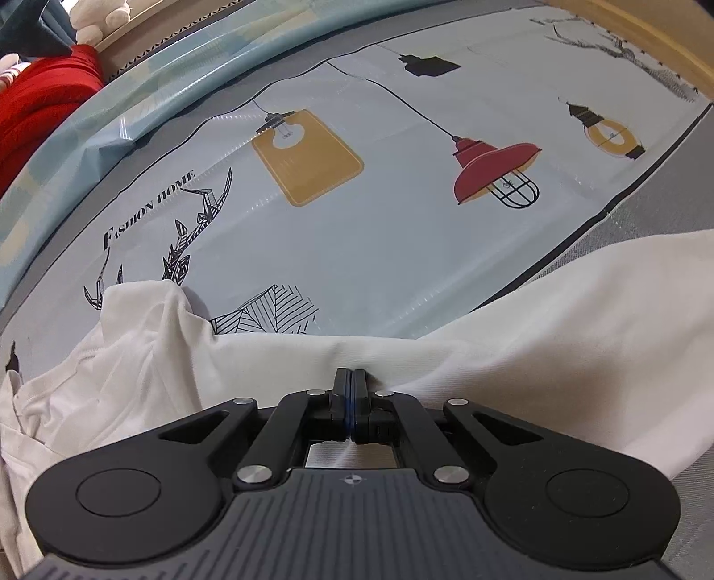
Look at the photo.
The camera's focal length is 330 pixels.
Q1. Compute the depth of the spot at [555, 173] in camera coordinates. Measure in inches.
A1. 6.9

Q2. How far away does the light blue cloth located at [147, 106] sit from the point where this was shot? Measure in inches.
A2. 13.2

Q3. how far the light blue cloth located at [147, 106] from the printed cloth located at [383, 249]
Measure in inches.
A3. 16.4

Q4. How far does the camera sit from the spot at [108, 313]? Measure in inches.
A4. 6.9

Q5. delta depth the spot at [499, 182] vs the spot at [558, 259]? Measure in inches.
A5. 1.1

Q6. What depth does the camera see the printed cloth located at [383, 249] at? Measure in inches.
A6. 7.0

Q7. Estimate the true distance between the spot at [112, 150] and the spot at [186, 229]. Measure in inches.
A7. 10.1

